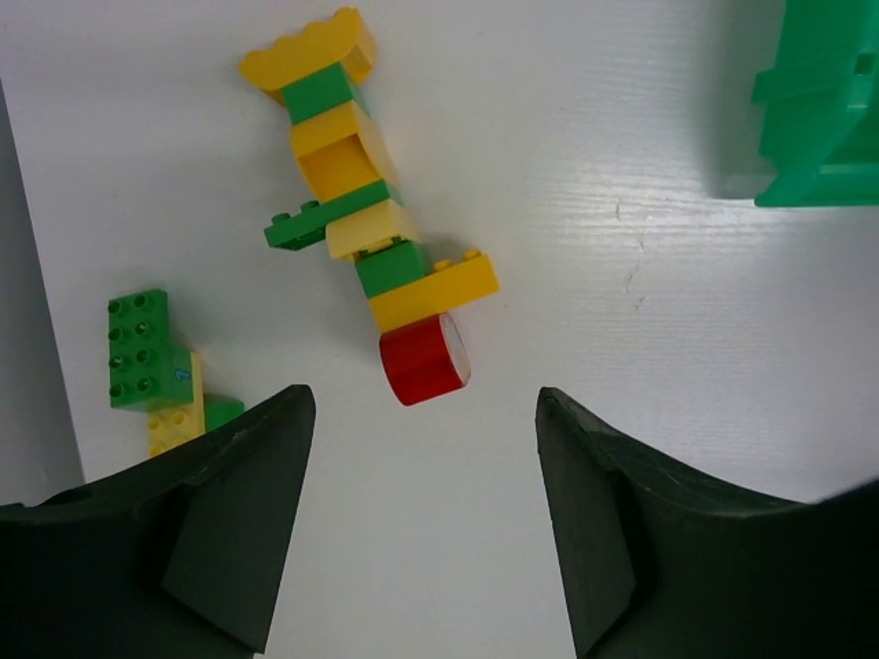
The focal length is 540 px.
If this photo were flipped upside down, would the green brick @ column 327, row 88 appear below the separate green lego @ column 291, row 232?
[A] yes [B] no
[A] yes
Would cropping away the left half of this picture keep the separate green lego @ column 291, row 232 in view?
[A] yes [B] no
[B] no
